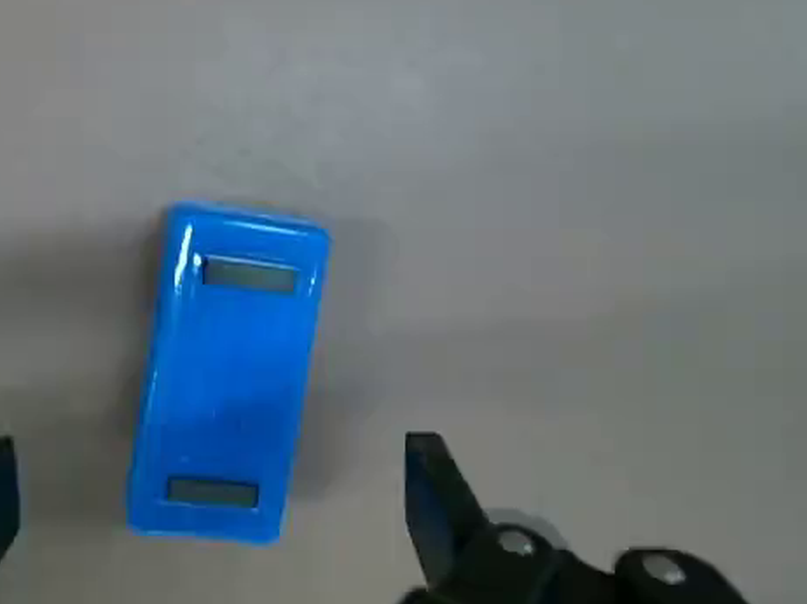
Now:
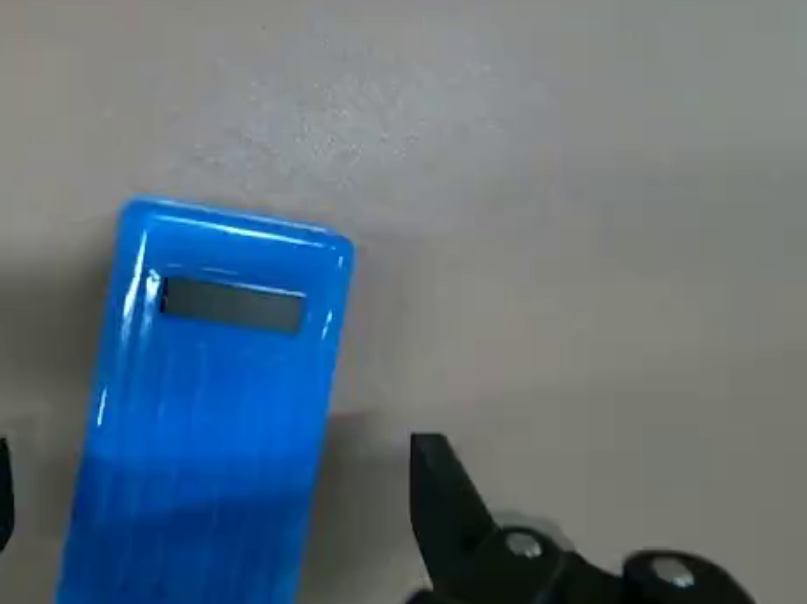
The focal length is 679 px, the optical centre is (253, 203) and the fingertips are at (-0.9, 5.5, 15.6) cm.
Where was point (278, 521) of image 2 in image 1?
[273, 449]
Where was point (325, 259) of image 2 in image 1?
[311, 245]
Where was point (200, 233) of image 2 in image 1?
[226, 228]
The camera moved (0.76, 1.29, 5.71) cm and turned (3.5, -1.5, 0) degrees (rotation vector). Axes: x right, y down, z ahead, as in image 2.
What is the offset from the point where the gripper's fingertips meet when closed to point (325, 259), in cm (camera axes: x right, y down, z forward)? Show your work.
In image 1: (311, 245)
Lens distortion: small
With the camera's turn undone = (311, 245) rotated by (-3.5, 1.5, 0) degrees = (329, 287)
Disparity in y = 287 - 259 = 28 px
Pixels from centre = 287 - 203 = 84 px
Depth = (focal length * move down - pixels from centre * move ahead) / disparity = (679 * 1.29 - 84 * 5.71) / 28 = (875.91 - 479.64) / 28 = 396.27 / 28 = 14.2 cm
Right of the camera = (x - centre x) * depth / focal length = (325 - 253) * 14.2 / 679 = 1.5 cm
Down from the camera = (y - centre y) * depth / focal length = (259 - 203) * 14.2 / 679 = 1.2 cm
From the fingertips = (right, down, depth) - fingertips = (1.5, 1.2, 14.2) - (-0.9, 5.5, 15.6) = (2.4, -4.3, -1.4) cm
If I closed now, would that point be between the fingertips? no
